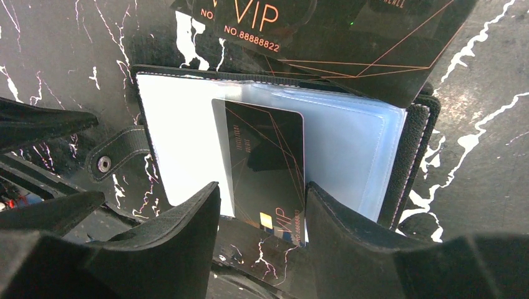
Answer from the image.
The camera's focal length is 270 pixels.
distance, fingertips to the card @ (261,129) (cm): 3.3
